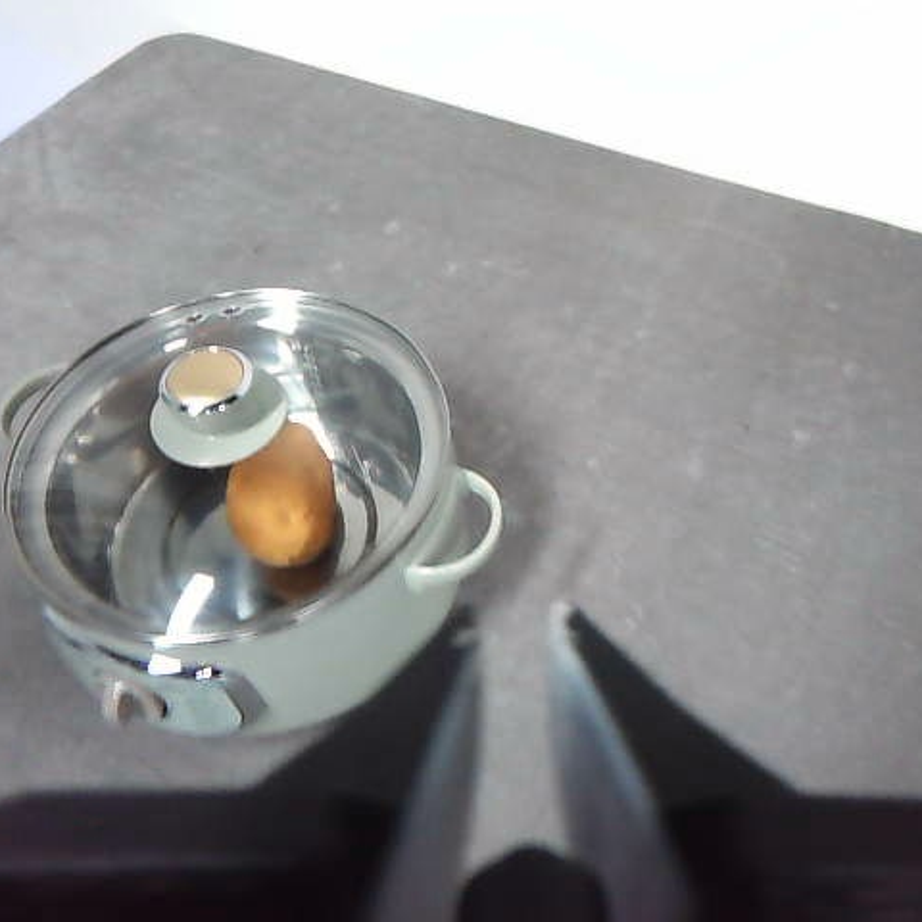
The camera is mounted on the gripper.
Question: please estimate depth for the seated lid
Answer in a sentence.
Answer: It's about 439 mm away.

Question: Could you estimate how far the potato is from the camera? Tell me briefly.
Answer: Roughly 497 mm.

Question: is the seated lid thinner than 300 mm across
Reply YES or NO.
Answer: YES

